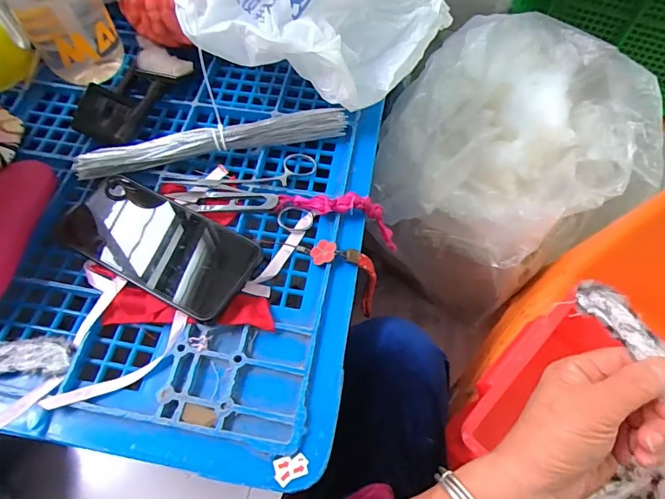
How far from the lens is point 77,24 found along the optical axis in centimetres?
44.5

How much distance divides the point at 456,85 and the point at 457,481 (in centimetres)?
46.7

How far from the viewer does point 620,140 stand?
65.7cm

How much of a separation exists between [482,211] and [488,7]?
40.26 inches

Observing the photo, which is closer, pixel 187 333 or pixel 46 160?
pixel 187 333

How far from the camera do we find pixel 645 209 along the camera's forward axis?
0.492 metres

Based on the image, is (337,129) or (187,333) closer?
(187,333)

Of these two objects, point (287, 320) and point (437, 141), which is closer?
point (287, 320)

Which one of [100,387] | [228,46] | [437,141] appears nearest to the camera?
[100,387]

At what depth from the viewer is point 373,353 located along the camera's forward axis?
381 mm

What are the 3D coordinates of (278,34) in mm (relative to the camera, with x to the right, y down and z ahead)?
(-45, -181, 368)

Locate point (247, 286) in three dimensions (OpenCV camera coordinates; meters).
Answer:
(-0.070, 0.031, 0.358)

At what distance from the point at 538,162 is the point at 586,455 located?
0.508 m

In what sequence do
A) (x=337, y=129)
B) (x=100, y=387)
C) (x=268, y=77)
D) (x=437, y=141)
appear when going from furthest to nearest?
(x=437, y=141) → (x=268, y=77) → (x=337, y=129) → (x=100, y=387)

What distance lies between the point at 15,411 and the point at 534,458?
35.0 cm

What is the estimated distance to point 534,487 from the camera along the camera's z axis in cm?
28.3

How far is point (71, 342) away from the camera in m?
0.339

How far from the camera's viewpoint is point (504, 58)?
26.48 inches

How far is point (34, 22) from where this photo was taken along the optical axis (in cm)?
41.0

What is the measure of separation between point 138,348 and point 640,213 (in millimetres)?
539

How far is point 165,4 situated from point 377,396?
1.430 ft

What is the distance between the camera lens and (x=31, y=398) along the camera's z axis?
30.8 cm

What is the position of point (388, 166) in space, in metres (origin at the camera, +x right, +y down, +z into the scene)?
(0.076, -0.113, 0.594)
